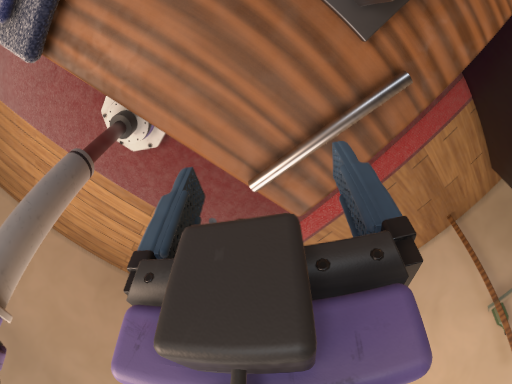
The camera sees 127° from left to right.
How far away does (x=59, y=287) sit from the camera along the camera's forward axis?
1.33 m

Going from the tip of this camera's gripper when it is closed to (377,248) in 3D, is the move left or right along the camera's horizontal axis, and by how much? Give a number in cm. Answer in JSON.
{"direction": "right", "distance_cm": 3.3}

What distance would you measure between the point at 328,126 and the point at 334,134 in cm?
1.2

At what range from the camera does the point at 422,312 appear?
4.159 feet

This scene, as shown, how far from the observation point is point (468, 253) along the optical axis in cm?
117.2

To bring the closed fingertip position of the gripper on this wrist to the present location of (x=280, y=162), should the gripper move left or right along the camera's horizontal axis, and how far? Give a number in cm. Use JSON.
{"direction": "right", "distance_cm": 2.6}

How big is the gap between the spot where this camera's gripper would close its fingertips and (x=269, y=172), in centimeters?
14.9

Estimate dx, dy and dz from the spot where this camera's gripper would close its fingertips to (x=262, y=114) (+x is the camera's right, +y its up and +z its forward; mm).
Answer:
(2, 81, 115)

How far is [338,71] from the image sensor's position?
0.23 meters

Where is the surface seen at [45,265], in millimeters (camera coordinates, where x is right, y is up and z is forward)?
(-1833, -640, 1338)

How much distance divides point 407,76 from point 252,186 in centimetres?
25.3

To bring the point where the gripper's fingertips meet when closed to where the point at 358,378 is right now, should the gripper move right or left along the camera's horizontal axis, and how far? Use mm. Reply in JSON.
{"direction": "right", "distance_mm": 18}

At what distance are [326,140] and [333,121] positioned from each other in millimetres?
25

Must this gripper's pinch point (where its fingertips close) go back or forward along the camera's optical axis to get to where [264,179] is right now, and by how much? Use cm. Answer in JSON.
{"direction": "forward", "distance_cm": 15.3}

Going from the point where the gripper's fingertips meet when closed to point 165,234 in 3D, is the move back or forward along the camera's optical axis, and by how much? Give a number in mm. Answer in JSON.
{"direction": "back", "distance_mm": 51}

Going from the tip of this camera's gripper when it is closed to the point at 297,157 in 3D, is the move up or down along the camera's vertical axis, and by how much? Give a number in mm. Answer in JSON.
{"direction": "up", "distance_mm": 29}

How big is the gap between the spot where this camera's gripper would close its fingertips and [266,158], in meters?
0.16

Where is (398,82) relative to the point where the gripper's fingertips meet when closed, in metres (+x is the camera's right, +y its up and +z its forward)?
(0.165, 0.116, 0.060)

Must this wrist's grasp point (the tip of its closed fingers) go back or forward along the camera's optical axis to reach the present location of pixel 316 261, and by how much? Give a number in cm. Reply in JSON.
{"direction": "back", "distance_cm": 9.0}

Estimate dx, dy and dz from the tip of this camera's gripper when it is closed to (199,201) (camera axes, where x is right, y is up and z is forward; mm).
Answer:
(-45, -21, 1)
